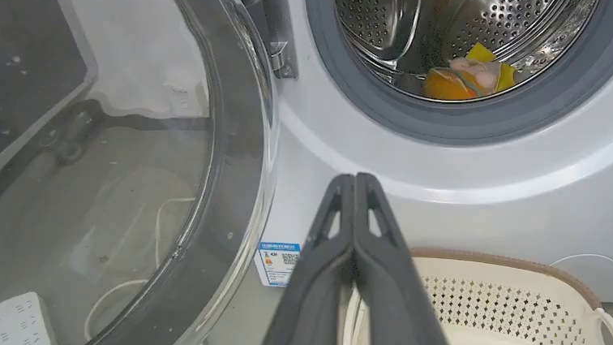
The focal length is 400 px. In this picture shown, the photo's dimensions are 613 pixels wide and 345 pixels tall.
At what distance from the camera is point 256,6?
364 millimetres

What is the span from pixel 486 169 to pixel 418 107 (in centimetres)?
11.6

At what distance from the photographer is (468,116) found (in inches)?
18.36

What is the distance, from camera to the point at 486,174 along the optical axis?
18.74 inches

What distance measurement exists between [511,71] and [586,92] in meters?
0.24

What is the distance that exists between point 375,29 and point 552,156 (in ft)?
1.48

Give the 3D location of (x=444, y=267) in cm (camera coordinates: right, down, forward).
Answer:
(19.6, 13.7, 54.7)

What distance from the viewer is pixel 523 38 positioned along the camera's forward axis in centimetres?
64.7

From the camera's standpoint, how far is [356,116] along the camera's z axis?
0.47 metres

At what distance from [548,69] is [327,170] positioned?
30.1 cm

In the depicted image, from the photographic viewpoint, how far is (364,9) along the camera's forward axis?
29.48 inches

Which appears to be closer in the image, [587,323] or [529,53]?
[587,323]

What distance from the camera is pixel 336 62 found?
43.3 centimetres

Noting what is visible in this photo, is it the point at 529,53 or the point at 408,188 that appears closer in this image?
the point at 408,188

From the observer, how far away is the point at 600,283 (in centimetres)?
53.1

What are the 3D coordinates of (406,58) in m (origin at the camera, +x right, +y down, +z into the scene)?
(0.207, -0.237, 0.796)

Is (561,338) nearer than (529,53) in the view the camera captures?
Yes

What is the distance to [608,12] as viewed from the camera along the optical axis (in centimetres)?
35.7

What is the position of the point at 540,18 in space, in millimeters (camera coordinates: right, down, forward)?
(406, -269, 630)

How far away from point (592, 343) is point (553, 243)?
0.13 metres

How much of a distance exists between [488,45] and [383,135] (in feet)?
1.28
